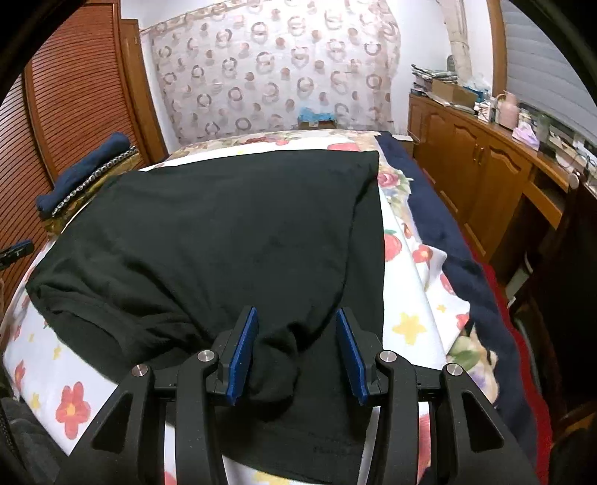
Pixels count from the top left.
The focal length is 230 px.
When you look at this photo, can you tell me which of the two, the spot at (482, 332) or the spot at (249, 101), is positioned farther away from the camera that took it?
spot at (249, 101)
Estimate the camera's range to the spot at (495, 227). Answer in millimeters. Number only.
793
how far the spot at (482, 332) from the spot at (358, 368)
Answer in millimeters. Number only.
386
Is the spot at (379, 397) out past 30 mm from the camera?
Yes.
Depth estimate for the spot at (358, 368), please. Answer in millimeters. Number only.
74
